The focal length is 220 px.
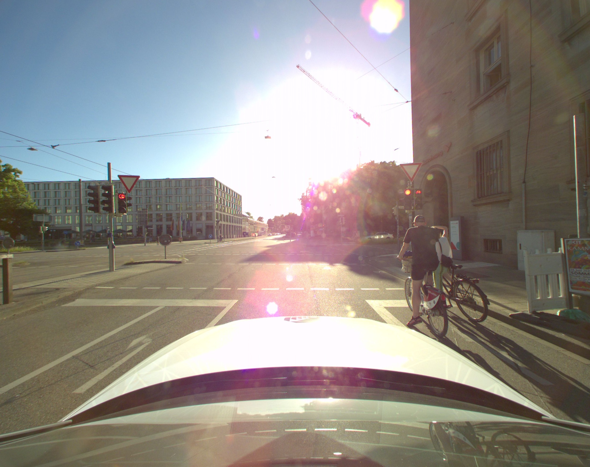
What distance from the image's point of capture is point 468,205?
9853 millimetres

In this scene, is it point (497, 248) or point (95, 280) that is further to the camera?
point (497, 248)

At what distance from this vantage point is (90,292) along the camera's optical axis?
6001mm

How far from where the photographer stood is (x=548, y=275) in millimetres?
3689

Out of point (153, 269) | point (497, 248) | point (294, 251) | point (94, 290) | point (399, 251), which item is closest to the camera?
point (399, 251)

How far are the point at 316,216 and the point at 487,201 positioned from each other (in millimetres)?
41915

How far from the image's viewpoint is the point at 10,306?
4.54 m

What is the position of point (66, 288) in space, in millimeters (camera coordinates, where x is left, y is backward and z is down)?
(6719, -6380, 1602)

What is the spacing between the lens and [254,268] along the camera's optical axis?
10017 mm

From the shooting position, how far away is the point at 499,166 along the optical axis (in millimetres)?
8140

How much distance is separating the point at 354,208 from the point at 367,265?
31668 millimetres

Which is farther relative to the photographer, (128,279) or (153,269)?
(153,269)

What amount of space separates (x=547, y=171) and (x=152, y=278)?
13213 millimetres

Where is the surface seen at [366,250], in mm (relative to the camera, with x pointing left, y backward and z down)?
(-5599, -18354, 1522)

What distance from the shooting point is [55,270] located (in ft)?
34.3

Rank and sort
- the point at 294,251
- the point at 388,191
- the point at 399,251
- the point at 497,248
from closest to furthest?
the point at 399,251
the point at 497,248
the point at 294,251
the point at 388,191

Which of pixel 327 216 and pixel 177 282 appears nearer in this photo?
pixel 177 282

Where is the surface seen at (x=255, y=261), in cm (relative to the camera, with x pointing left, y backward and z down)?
(243, -1225, 163)

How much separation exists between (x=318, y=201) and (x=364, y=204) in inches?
422

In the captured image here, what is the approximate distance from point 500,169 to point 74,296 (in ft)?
45.8

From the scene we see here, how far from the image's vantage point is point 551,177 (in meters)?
6.54

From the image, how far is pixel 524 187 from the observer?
7337 millimetres

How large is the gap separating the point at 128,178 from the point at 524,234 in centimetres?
1462
